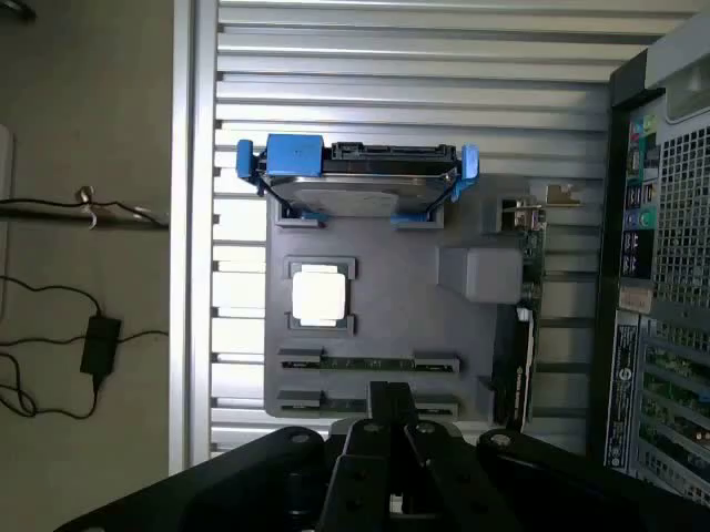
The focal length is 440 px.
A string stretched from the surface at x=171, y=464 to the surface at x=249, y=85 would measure 337 millimetres.
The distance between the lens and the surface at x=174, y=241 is 372 millimetres.
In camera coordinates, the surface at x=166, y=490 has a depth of 81 millimetres.
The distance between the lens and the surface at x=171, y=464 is 381 millimetres.
